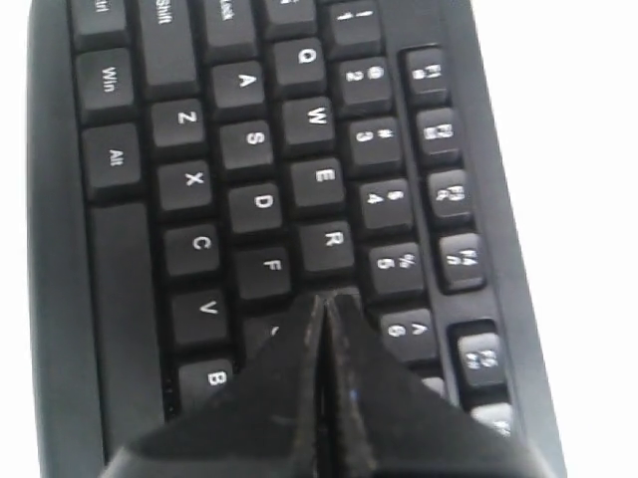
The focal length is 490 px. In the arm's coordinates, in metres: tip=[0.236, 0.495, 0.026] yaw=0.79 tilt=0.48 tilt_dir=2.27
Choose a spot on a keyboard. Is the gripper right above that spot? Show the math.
Keyboard: at (237, 156)
Going straight down, the gripper lands at: (319, 346)
Offset right in the picture ≈ -0.025 m
Offset up in the picture ≈ 0.054 m
Picture right, in the arm's axes = (cos(yaw), sin(yaw)) = (cos(0.79), sin(0.79)) = (0.704, 0.710)
Picture up, in the arm's axes = (-sin(yaw), cos(yaw)) = (-0.710, 0.704)
Move = offset right × picture right + offset up × picture up = -0.025 × (0.704, 0.710) + 0.054 × (-0.710, 0.704) = (-0.056, 0.020) m
Target = tip + move = (0.236, 0.495) + (-0.056, 0.020) = (0.180, 0.515) m
Distance to move = √((-0.056)² + 0.020²) = 0.059 m
Lined up (within 0.02 m)? 0.059 ≥ 0.02, so no
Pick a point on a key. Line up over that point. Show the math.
Key: at (105, 80)
Going straight down, the gripper lands at: (319, 346)
Offset right in the picture ≈ -0.065 m
Offset up in the picture ≈ 0.077 m
Picture right, in the arm's axes = (cos(yaw), sin(yaw)) = (cos(0.79), sin(0.79)) = (0.704, 0.710)
Picture up, in the arm's axes = (-sin(yaw), cos(yaw)) = (-0.710, 0.704)
Move = offset right × picture right + offset up × picture up = -0.065 × (0.704, 0.710) + 0.077 × (-0.710, 0.704) = (-0.100, 0.008) m
Target = tip + move = (0.236, 0.495) + (-0.100, 0.008) = (0.136, 0.503) m
Distance to move = √((-0.100)² + 0.008²) = 0.100 m
Lined up before moving (within 0.02 m)? 0.100 ≥ 0.02, so no
